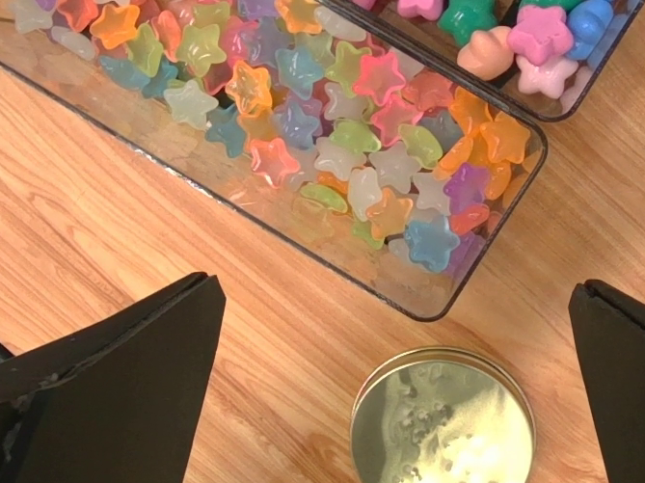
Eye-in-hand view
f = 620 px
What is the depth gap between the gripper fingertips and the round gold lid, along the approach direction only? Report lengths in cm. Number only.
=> 1.9
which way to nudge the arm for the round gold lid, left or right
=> right
